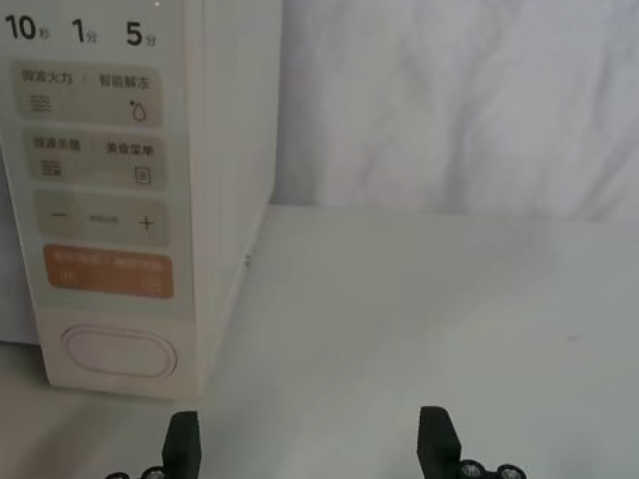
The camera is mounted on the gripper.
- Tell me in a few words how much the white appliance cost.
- Can't tell from the photo.
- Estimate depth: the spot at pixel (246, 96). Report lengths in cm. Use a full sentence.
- The spot at pixel (246, 96) sits 31.6 centimeters from the camera.
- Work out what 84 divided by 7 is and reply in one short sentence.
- 84 divided by 7 is 12.
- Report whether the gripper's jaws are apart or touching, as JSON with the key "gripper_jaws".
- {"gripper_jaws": "apart"}
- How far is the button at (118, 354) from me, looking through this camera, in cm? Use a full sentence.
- Looking through the camera, the button at (118, 354) is about 26.2 centimeters away.
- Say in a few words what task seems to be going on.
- Possibly operating a microwave.
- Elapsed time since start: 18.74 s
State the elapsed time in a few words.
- 18.74 s
